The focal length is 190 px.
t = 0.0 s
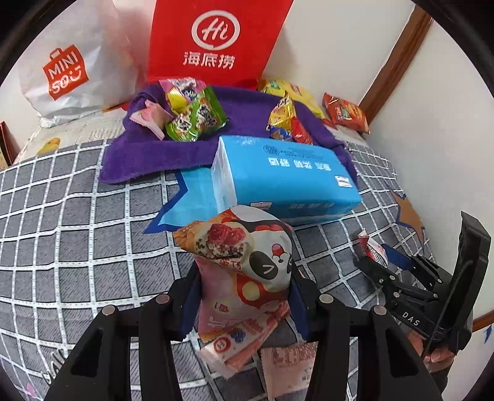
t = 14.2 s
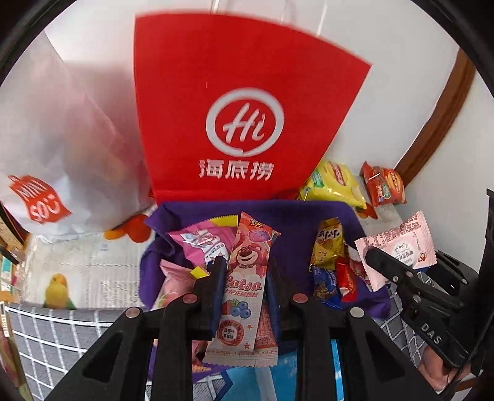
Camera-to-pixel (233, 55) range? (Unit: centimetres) Estimated at 11.9 cm.
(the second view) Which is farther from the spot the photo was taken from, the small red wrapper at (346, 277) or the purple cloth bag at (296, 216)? I'd go with the purple cloth bag.
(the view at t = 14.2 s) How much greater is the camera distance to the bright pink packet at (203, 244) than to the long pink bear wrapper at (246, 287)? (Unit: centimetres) I'd say 8.9 cm.
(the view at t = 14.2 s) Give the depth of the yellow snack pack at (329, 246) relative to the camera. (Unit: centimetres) About 25.7 cm from the camera.
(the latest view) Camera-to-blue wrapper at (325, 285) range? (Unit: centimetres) Close to 23.5 cm.
